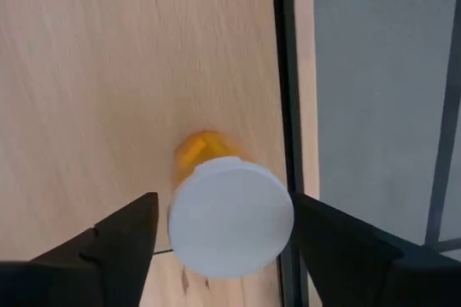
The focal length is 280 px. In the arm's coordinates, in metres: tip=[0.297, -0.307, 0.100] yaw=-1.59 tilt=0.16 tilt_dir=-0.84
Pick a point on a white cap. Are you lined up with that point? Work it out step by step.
White cap: pixel (230, 212)
Spot straight below the gripper: (228, 202)
Error right in the picture: about -0.003 m
Error up in the picture: about 0.003 m
Picture right, in the arm's axes = (cos(yaw), sin(yaw)) = (cos(-1.59), sin(-1.59)) = (-0.019, -1.000)
Picture up, in the arm's axes = (-sin(yaw), cos(yaw)) = (1.000, -0.019)
Move = error right * picture right + error up * picture up = -0.003 * (-0.019, -1.000) + 0.003 * (1.000, -0.019) = (0.003, 0.003) m
Goal = tip + move = (0.297, -0.307) + (0.003, 0.003) = (0.300, -0.304) m
Distance to move = sqrt(0.003^2 + 0.003^2) = 0.004 m
Lined up (within 0.02 m)? 0.004 < 0.02, so yes
